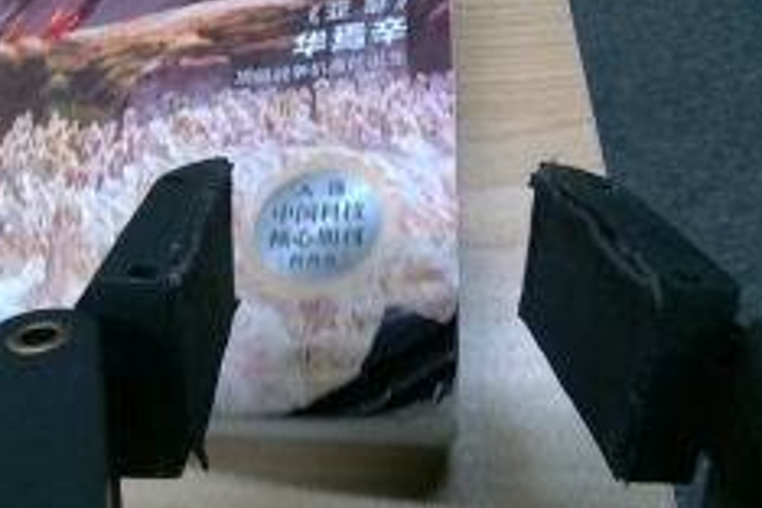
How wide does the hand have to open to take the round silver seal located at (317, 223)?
About 23 millimetres, judging by the image.
